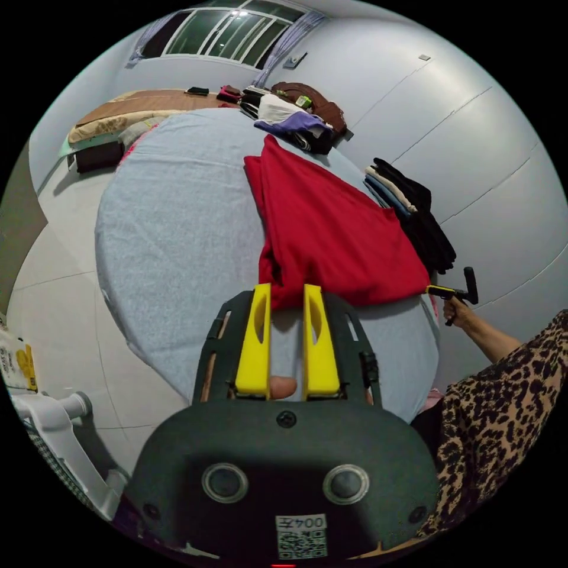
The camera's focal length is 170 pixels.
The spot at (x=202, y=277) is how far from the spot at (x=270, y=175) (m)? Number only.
0.23
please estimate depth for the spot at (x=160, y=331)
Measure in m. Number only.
0.13
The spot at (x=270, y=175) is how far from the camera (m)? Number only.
0.27
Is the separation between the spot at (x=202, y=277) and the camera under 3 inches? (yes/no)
No
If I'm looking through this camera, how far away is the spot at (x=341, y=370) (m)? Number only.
0.07
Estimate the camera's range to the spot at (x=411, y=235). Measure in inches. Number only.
26
